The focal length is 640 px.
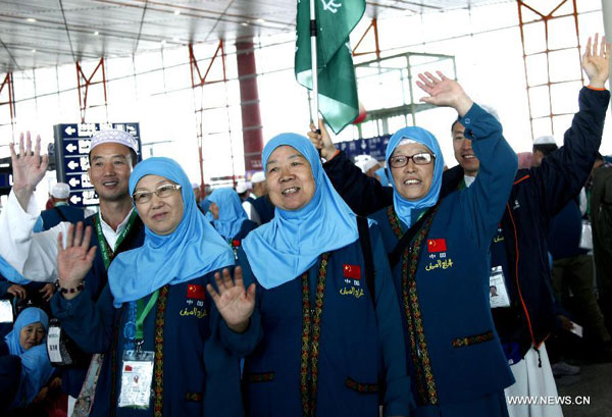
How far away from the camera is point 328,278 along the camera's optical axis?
83.7 inches

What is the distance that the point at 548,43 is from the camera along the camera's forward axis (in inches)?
585

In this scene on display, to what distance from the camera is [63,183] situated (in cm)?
800

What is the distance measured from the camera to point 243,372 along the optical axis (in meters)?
2.18

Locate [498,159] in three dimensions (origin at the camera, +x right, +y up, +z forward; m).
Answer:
(0.68, 0.17, 2.27)

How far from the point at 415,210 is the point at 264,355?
2.60 ft

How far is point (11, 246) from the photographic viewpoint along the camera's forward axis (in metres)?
2.53

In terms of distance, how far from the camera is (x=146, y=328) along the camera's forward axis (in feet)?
7.07

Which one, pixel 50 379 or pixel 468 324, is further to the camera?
pixel 50 379

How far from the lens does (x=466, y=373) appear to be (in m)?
2.17

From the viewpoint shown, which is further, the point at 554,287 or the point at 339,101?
the point at 554,287

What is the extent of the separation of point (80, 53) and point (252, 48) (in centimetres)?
502

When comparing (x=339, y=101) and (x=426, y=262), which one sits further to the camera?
(x=339, y=101)

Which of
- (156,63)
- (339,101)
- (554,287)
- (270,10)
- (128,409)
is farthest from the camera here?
(156,63)

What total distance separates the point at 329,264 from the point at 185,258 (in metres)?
0.51

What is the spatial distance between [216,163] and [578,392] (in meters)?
14.3

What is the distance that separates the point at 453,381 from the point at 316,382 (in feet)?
1.58

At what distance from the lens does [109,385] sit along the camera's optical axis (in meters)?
2.19

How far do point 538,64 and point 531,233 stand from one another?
13.3m

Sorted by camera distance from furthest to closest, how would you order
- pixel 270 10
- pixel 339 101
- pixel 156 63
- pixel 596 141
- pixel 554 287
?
pixel 156 63 > pixel 270 10 > pixel 554 287 > pixel 339 101 > pixel 596 141

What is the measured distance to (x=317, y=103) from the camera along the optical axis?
317 cm

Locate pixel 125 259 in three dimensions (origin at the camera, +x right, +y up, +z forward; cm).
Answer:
(-66, -19, 234)

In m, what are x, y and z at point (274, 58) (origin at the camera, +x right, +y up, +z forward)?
(-0.84, 4.07, 17.41)
